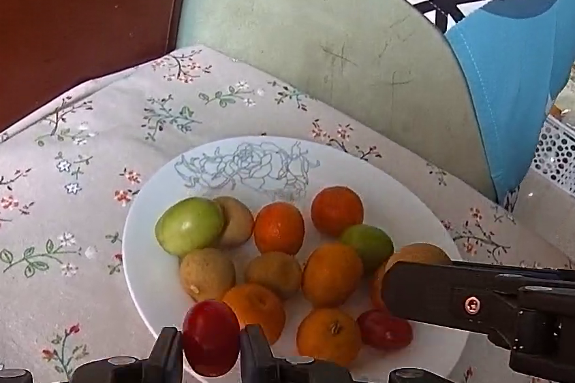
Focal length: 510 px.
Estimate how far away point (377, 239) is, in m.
0.271
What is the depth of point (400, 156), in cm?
37.0
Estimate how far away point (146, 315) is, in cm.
23.5
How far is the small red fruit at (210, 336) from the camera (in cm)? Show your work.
Actual span ≈ 2.3 cm
Edge pixels: (210, 300), (210, 377)
Apparent span = 377 - 300 = 77 px
Depth = focal length · actual span / apparent span = 510 · 2.3 / 77 = 15.2 cm
